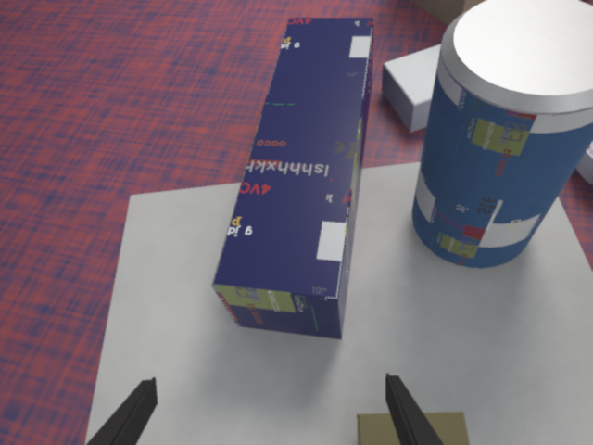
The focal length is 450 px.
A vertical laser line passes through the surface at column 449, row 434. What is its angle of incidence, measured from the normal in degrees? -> approximately 0 degrees
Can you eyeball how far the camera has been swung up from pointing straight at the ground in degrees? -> approximately 33 degrees
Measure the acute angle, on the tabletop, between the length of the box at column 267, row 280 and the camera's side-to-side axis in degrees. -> approximately 80 degrees
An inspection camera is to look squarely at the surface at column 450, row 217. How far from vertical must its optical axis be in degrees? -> approximately 90 degrees
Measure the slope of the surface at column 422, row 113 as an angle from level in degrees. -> approximately 90 degrees
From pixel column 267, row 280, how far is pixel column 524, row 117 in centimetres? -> approximately 12 centimetres
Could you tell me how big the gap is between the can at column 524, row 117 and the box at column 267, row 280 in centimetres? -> approximately 3 centimetres
